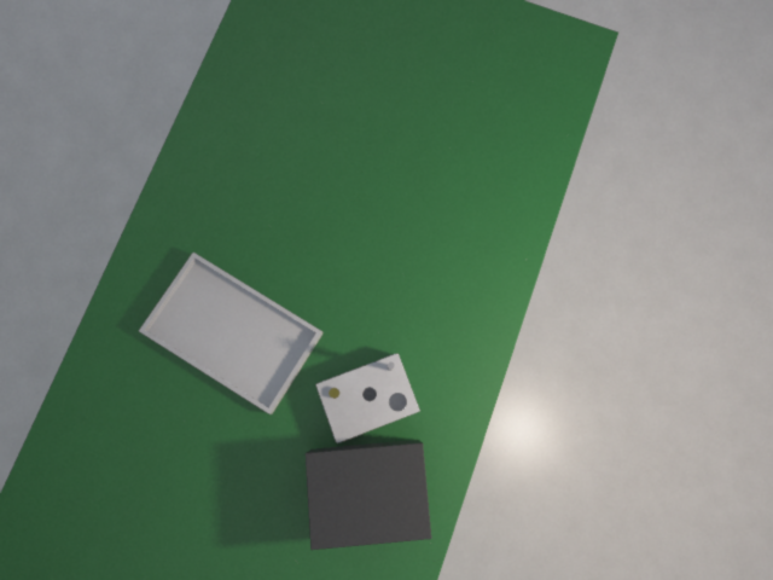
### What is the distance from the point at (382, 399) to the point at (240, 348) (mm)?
approximately 206 mm

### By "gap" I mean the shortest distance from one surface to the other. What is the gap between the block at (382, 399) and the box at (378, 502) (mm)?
approximately 6 mm

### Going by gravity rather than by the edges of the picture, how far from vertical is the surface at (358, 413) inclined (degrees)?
approximately 90°

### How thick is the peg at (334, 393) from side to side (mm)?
approximately 14 mm

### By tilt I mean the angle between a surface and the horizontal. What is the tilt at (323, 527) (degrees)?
approximately 0°

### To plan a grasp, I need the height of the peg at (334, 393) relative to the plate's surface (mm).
approximately 7 mm

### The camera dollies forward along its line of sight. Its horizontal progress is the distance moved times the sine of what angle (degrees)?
approximately 11°

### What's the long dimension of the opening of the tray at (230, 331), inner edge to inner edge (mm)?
approximately 199 mm

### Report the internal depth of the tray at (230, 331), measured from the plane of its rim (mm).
approximately 14 mm

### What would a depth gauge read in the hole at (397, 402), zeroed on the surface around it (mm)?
approximately 18 mm

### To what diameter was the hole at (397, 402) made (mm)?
approximately 24 mm

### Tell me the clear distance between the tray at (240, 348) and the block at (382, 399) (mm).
approximately 32 mm

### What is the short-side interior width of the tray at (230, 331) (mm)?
approximately 117 mm

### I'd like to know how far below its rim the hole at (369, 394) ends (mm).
approximately 26 mm

